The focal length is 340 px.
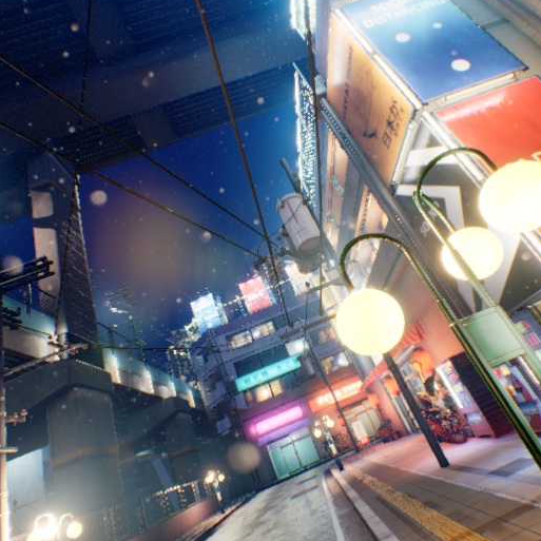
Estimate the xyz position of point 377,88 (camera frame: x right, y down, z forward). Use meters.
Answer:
(2.73, -4.57, 8.71)

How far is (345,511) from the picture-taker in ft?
25.5

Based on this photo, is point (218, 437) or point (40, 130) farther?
point (218, 437)

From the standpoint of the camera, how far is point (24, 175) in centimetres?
2447

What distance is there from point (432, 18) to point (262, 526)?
15.8m

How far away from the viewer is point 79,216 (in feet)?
81.2

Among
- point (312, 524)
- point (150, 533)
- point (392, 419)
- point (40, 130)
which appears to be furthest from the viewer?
point (40, 130)

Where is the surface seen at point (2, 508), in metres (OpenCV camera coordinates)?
(-6.12, 5.49, 7.72)

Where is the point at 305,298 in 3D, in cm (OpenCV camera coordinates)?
(391, 324, 3657)

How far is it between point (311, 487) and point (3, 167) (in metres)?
26.9

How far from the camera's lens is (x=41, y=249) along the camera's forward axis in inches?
802

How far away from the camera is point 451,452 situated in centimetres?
805

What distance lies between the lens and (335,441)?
1153 inches

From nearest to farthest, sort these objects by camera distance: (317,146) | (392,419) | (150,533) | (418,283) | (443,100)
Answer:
(317,146)
(443,100)
(418,283)
(150,533)
(392,419)

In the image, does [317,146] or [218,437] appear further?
[218,437]

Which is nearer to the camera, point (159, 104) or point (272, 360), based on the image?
point (159, 104)

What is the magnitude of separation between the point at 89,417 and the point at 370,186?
16134 millimetres

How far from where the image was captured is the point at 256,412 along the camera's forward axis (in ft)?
104

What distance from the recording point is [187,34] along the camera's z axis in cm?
2243

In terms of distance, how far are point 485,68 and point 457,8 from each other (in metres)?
2.51

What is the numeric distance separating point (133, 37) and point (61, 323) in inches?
682

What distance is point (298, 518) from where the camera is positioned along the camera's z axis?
31.2 ft

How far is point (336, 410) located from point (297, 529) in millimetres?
24593
